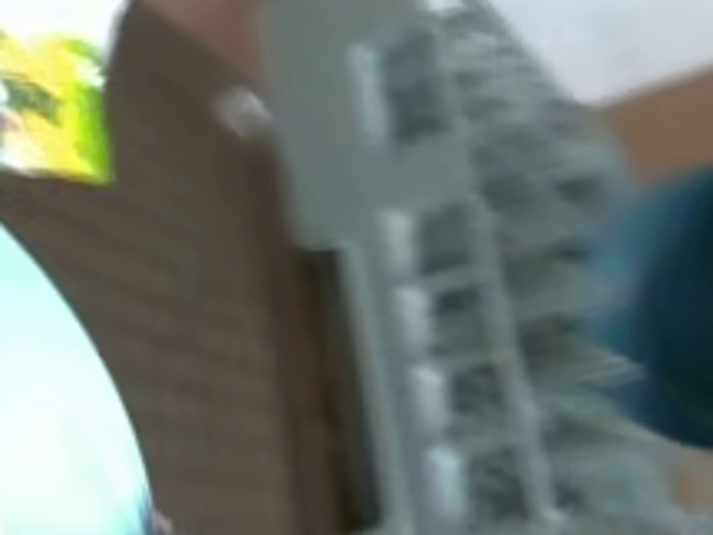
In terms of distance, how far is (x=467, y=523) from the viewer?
20.28 inches

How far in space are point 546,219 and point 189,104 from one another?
403 mm

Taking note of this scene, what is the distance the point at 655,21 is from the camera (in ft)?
3.408

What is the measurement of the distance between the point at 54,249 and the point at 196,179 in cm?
12.3

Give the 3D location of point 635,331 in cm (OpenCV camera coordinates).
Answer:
(20.0, 4.6, 84.8)

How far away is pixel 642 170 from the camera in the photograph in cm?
115.9

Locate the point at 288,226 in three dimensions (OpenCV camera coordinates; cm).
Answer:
(-3.8, -2.2, 57.3)

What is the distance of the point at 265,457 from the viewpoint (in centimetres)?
48.6

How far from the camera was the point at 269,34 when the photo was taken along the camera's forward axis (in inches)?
23.77

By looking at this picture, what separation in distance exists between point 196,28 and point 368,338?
0.181m

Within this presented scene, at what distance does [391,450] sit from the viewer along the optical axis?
0.533 meters

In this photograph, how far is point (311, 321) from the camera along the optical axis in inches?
22.29

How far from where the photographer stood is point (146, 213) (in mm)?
448

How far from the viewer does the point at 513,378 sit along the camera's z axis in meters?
0.520

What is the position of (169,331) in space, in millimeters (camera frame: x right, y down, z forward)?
(-78, 27, 440)

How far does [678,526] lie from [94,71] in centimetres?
68.8
